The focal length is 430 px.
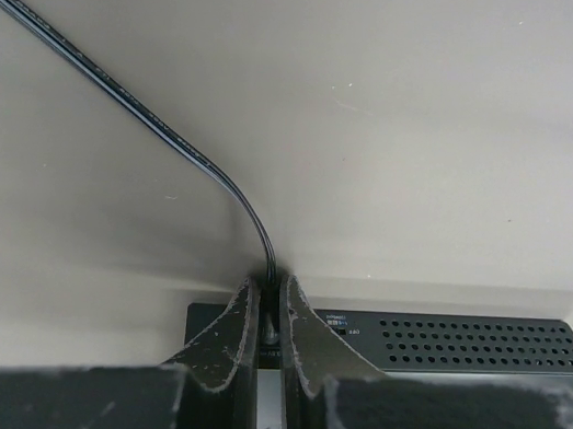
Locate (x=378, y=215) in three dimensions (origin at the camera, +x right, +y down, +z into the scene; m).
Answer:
(0.028, 0.000, 0.132)

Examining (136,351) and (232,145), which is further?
(136,351)

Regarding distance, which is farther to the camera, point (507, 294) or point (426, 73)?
point (507, 294)

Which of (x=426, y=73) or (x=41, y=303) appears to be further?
(x=41, y=303)

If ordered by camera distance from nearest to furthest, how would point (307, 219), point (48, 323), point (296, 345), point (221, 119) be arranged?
point (296, 345) < point (221, 119) < point (307, 219) < point (48, 323)

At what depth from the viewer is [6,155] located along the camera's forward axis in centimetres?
10.7

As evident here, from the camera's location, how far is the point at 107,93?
9.8 centimetres

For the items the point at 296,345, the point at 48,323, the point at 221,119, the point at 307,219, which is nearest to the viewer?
the point at 296,345

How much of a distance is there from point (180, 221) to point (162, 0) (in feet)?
0.198

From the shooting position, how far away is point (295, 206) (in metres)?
0.127

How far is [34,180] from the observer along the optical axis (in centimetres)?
11.3

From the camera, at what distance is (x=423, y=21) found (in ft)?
0.312

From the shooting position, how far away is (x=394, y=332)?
15.9 cm

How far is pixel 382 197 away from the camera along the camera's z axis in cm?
12.8

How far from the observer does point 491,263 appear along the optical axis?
0.501ft

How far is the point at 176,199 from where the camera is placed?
121 mm

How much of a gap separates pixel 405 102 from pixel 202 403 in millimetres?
92

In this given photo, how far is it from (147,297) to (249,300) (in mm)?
50

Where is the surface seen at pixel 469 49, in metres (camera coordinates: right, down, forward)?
(0.043, -0.038, 0.100)

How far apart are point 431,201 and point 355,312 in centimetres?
5.4

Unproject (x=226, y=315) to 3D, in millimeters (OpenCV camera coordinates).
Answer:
(-15, 25, 105)

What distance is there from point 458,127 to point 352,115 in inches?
1.16
